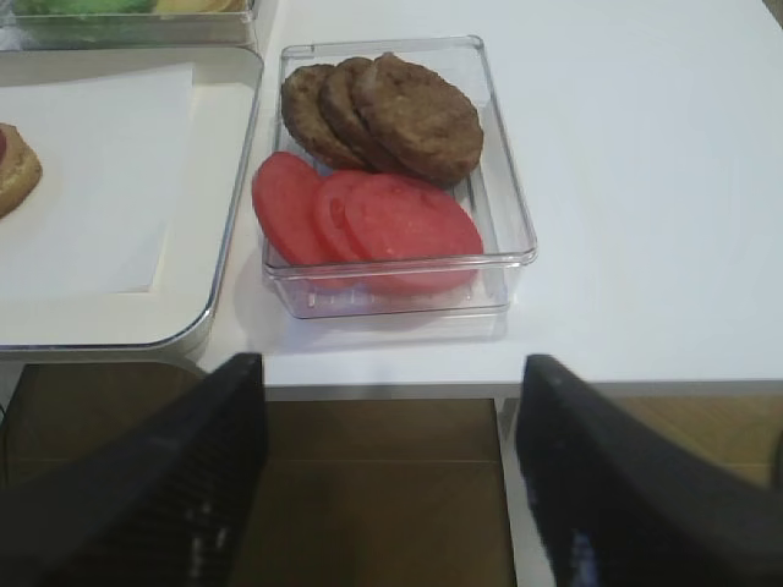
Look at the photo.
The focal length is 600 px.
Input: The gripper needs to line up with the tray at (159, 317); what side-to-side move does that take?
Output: left by 4.9 inches
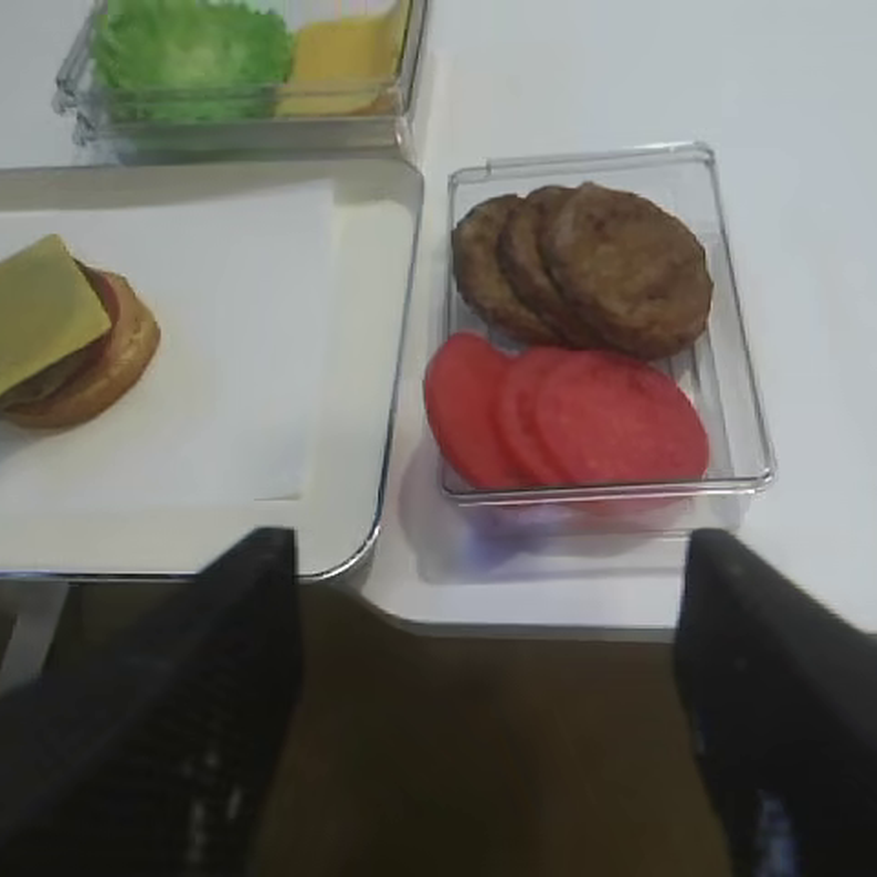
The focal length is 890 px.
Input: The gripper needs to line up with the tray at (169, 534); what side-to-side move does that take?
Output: left by 5.8 inches
